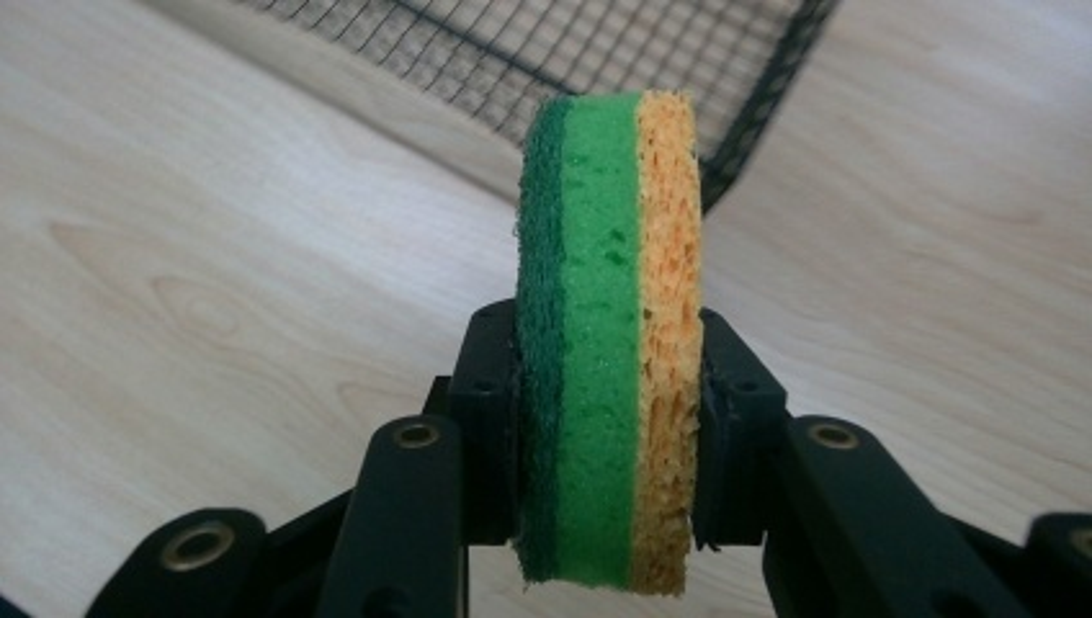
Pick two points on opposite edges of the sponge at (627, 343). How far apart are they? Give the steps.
Actual size ≈ 2.6 cm
Edge pixels: (518, 343), (699, 343)
Size in the image = 699 − 518 = 181 px
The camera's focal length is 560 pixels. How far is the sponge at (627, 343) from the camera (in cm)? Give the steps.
Depth = focal length × actual size / size in the image = 560 × 2.6 / 181 = 8.0 cm
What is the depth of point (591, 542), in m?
0.081
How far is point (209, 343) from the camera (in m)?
0.240
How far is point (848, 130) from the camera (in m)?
0.262
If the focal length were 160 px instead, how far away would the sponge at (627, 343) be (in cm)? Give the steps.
Depth = focal length × actual size / size in the image = 160 × 2.6 / 181 = 2.3 cm
